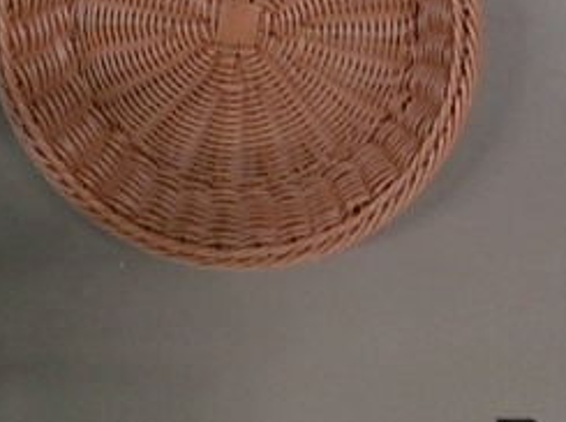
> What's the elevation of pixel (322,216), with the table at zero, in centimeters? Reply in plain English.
Relative to the table, the height of pixel (322,216) is 3.7 centimeters.
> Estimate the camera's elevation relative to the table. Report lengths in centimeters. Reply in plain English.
The lens's height over the table is 57.5 centimeters.
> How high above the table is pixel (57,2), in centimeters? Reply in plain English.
Measured up from the table, pixel (57,2) is at 2.6 centimeters.
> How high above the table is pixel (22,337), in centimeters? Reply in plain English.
Measured up from the table, pixel (22,337) is at 0.0 centimeters.
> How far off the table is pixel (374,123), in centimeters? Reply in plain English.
Relative to the table, the height of pixel (374,123) is 1.9 centimeters.
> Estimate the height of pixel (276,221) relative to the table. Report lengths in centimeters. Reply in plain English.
Relative to the table, the height of pixel (276,221) is 3.1 centimeters.
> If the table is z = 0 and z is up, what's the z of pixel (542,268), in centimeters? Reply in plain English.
Relative to the table, the height of pixel (542,268) is 0.0 centimeters.
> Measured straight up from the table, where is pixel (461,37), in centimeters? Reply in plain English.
Measured up from the table, pixel (461,37) is at 5.4 centimeters.
